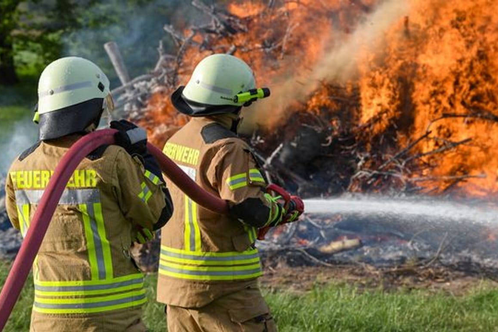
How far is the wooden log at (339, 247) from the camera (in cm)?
1418.2
